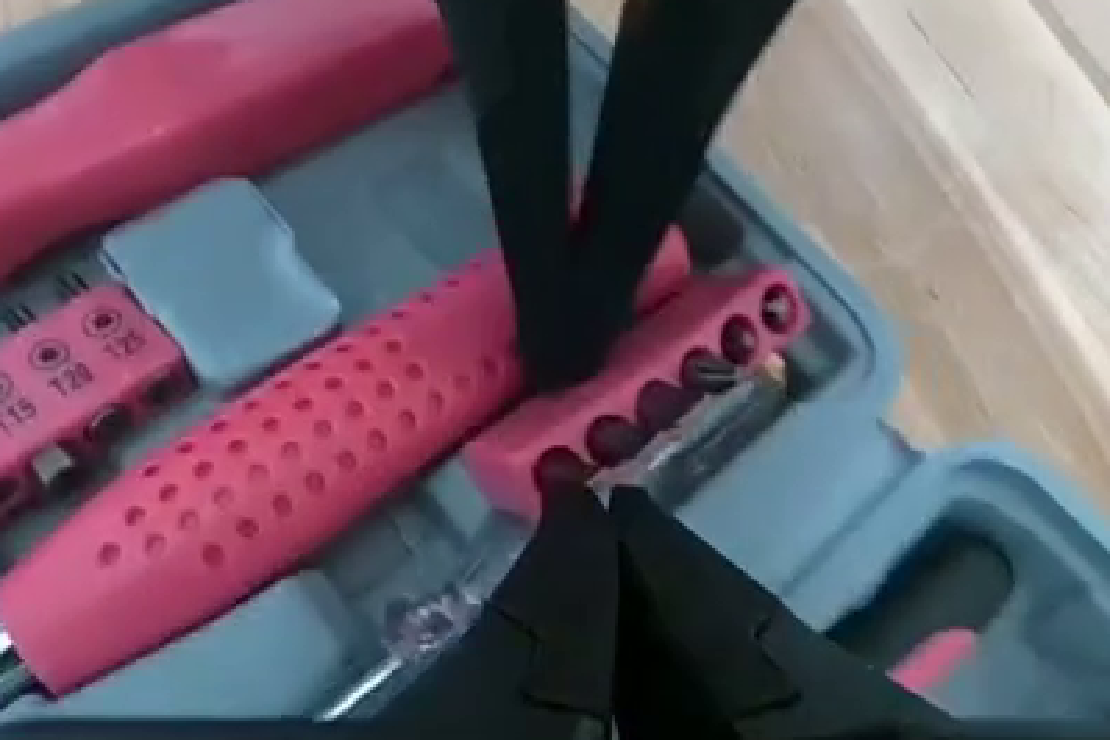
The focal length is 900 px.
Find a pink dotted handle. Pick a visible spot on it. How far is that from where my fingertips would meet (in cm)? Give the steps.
Where the fingertips would meet: at (616, 536), depth ≈ 11.0 cm
Pink dotted handle: at (201, 527), depth ≈ 10.3 cm
Forward = object depth - fingertip depth = 10.3 - 11.0 = -0.7 cm
Right of the fingertips ≈ -4.8 cm
Down from the fingertips ≈ -0.2 cm
Straight-line distance = sqrt(forward^2 + right^2 + down^2) = sqrt((-0.7)^2 + (-4.8)^2 + (-0.2)^2) = 4.9 cm
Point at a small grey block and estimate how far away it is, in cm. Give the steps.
Pixel: (207, 260)
Opposite edges: (161, 321), (290, 234)
Size in pixels = sqrt((290 - 161)^2 + (321 - 234)^2) = 156 px
Real size ≈ 2.1 cm
Depth = focal length * real size / size in pixels = 900 * 2.1 / 156 = 12.1 cm
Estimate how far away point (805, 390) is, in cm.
12.5
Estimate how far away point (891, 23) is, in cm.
20.3
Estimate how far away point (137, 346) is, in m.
0.115
